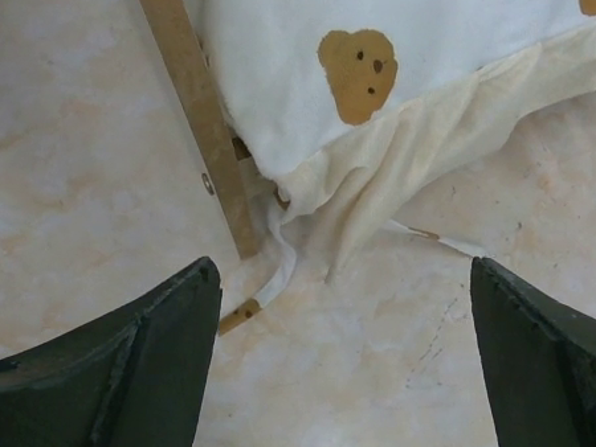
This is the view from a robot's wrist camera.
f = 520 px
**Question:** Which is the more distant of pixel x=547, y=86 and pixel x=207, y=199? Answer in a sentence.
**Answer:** Of pixel x=547, y=86 and pixel x=207, y=199, the one with the larger depth is pixel x=207, y=199.

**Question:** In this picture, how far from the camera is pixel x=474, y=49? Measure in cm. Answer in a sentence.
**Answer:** In camera coordinates, pixel x=474, y=49 has a depth of 22.6 cm.

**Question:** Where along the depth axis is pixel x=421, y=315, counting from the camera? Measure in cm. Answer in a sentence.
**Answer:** Along the camera's viewing axis, pixel x=421, y=315 is 34.4 cm out.

